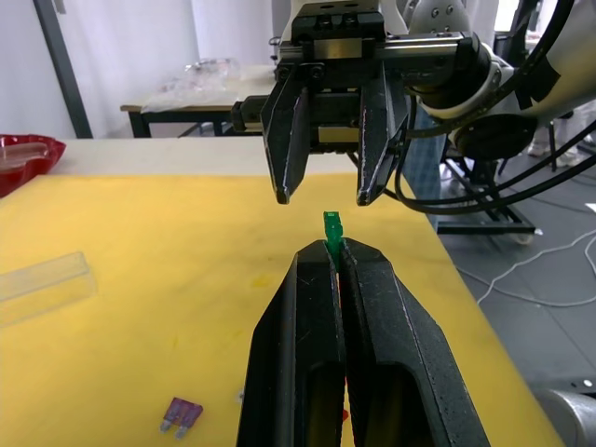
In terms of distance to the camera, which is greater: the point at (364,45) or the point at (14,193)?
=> The point at (14,193).
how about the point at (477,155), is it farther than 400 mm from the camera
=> No.
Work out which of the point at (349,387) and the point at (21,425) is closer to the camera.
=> The point at (349,387).
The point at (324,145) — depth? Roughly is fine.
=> About 176 mm.
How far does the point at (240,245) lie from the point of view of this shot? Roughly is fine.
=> About 348 mm.
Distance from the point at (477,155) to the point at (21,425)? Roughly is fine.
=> About 360 mm.
